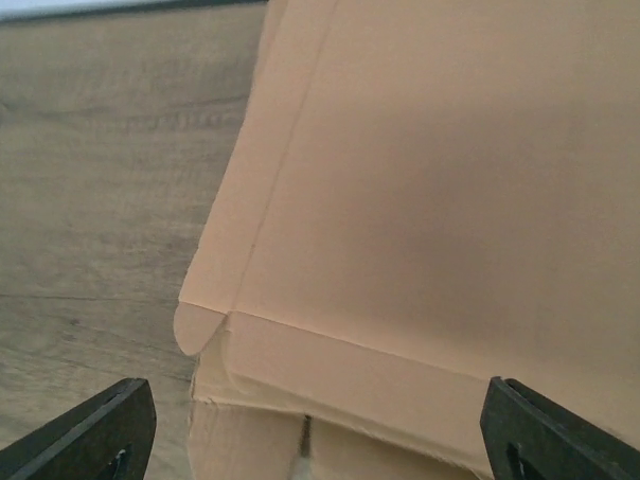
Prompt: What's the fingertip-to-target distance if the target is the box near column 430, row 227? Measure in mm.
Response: 113 mm.

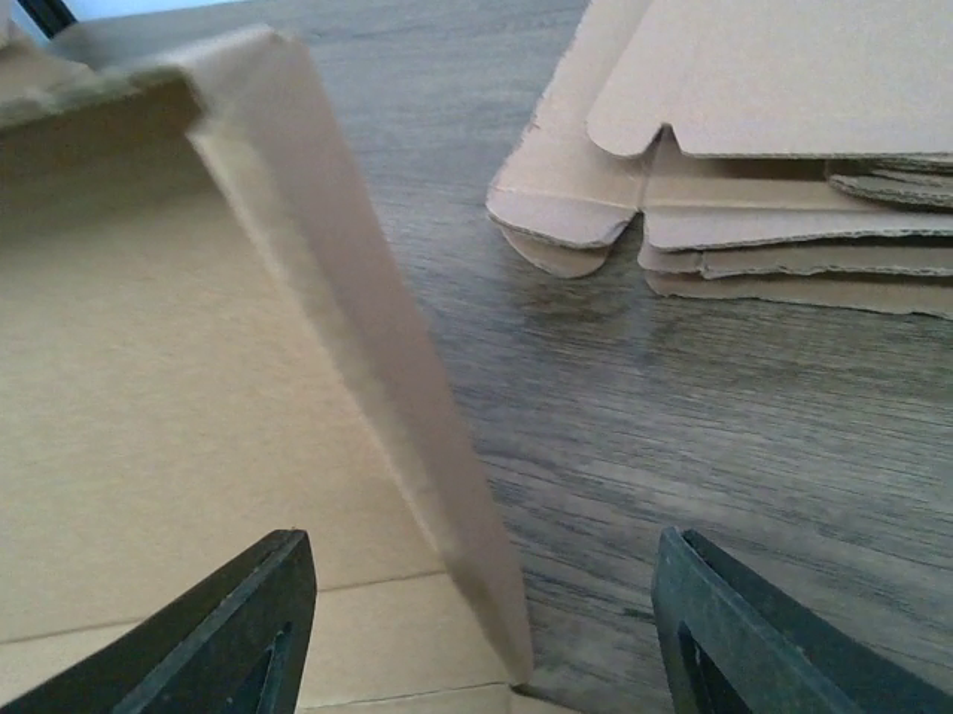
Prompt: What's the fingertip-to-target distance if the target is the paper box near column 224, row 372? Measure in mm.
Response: 59 mm.

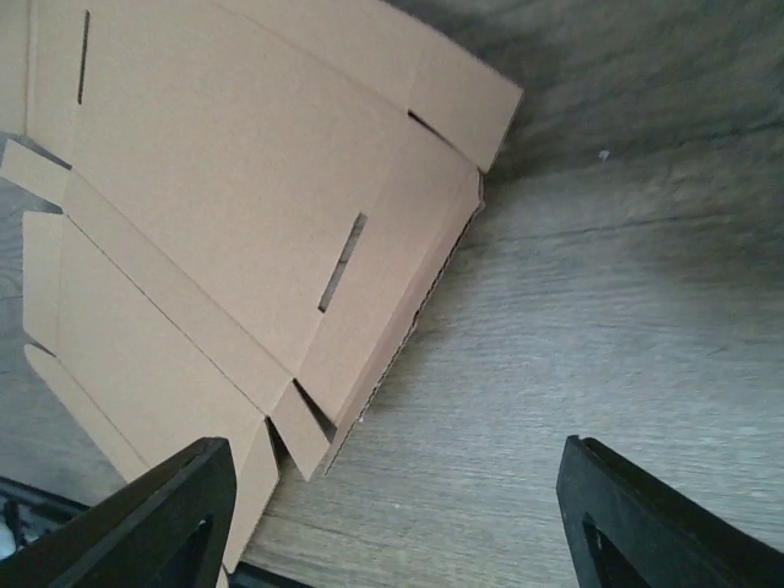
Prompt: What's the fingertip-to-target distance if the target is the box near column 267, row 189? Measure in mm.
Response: 151 mm.

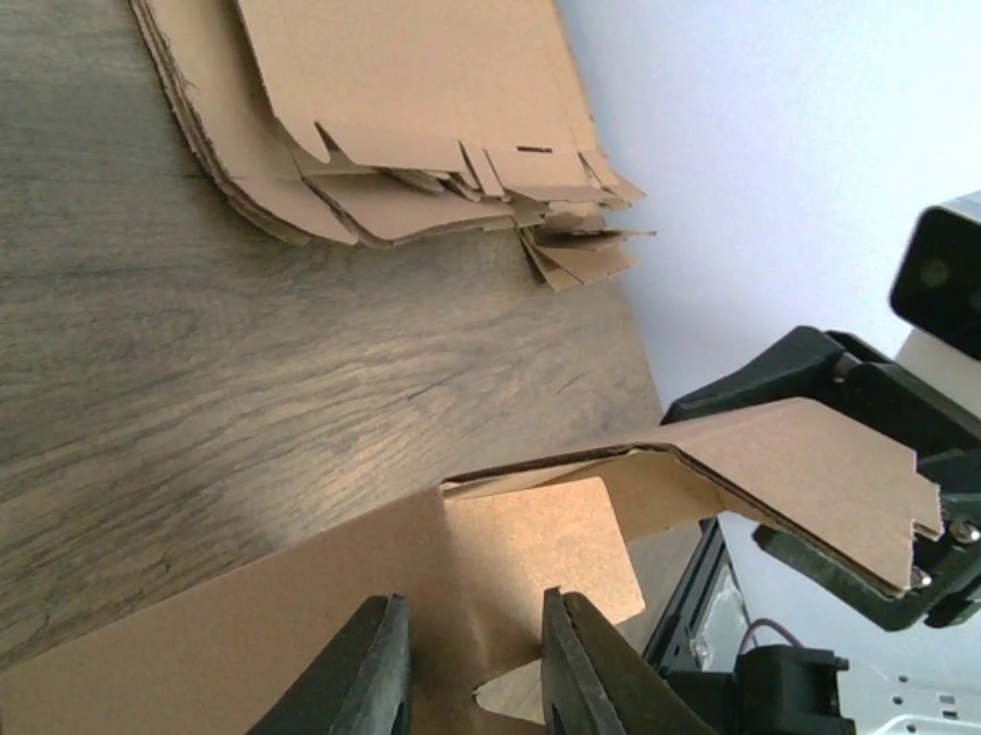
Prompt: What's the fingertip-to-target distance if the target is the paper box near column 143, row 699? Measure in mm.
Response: 94 mm.

